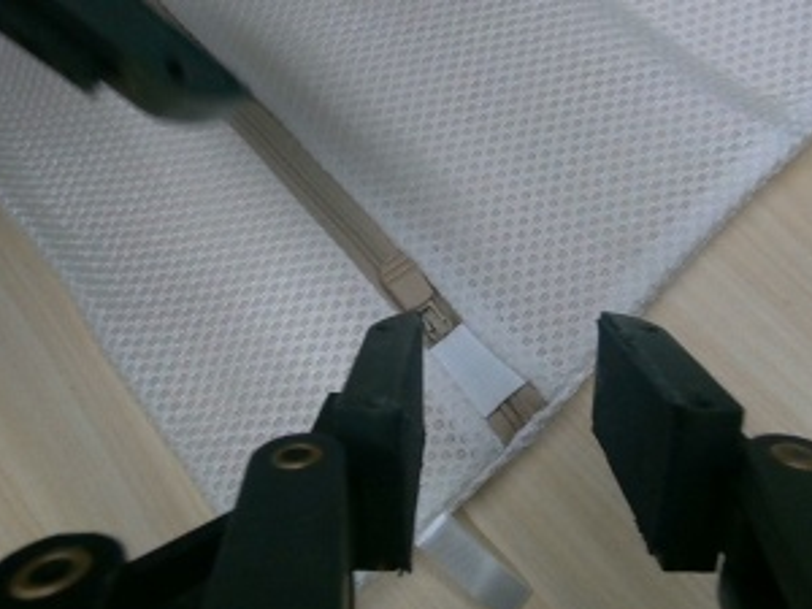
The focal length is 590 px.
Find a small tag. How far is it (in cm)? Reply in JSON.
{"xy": [475, 569], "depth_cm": 15.1}
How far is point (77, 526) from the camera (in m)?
0.164
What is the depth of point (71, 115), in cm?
20.2
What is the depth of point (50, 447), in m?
0.171
